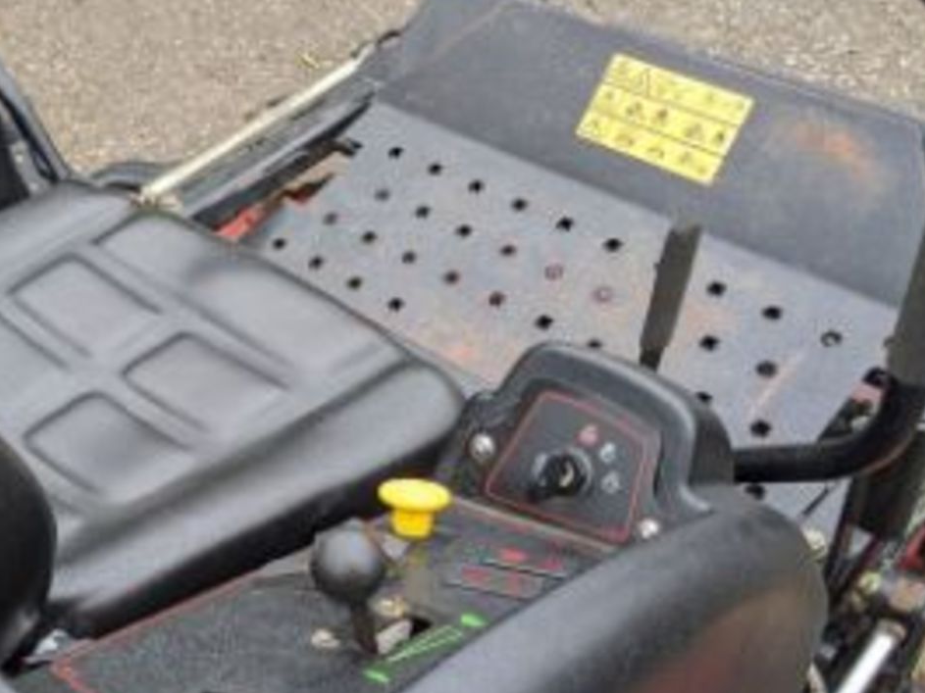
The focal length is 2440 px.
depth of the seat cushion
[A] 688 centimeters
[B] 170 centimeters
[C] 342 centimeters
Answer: B
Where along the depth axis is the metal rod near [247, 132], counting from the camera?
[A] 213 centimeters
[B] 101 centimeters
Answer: A
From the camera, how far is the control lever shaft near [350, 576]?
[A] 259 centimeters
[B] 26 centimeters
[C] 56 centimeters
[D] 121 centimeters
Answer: D
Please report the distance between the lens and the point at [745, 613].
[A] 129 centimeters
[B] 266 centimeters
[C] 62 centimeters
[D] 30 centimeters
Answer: A
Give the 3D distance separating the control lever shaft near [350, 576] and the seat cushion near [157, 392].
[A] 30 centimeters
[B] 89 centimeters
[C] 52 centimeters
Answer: C
